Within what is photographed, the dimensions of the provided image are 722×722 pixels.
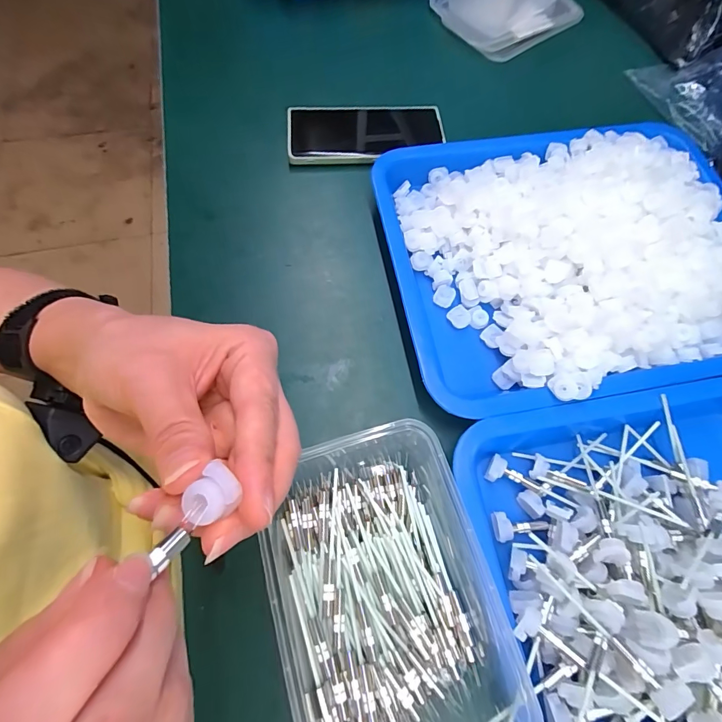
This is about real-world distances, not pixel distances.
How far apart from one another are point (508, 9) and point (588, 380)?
0.475m

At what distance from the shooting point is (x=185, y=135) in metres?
0.413

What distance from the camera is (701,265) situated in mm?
307

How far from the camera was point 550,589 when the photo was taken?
0.811 ft

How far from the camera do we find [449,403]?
0.290 metres

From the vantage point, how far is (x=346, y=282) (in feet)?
1.168

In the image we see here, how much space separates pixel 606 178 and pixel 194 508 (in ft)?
1.284

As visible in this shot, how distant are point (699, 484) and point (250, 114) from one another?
1.676 feet

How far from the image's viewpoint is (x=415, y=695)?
232mm

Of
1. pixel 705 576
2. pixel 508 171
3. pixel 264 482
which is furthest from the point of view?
pixel 508 171

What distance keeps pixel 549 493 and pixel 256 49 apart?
536 mm

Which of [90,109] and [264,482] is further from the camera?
[90,109]

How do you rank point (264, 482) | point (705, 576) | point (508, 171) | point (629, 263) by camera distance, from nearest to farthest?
1. point (264, 482)
2. point (705, 576)
3. point (629, 263)
4. point (508, 171)

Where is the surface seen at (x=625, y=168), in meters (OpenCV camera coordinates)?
(0.223, -0.163, 0.327)

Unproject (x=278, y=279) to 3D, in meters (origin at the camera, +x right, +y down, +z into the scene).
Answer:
(-0.074, -0.076, 0.357)

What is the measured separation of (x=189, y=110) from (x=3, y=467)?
40.0cm

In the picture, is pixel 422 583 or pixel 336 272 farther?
pixel 336 272

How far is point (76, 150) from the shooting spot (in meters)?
1.152

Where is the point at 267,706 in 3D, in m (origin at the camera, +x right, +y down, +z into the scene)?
(-0.056, 0.207, 0.254)

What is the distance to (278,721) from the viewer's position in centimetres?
25.2

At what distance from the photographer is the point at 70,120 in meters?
1.198

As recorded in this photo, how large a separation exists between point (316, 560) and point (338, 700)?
6.8cm

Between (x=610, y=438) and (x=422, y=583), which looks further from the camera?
(x=610, y=438)
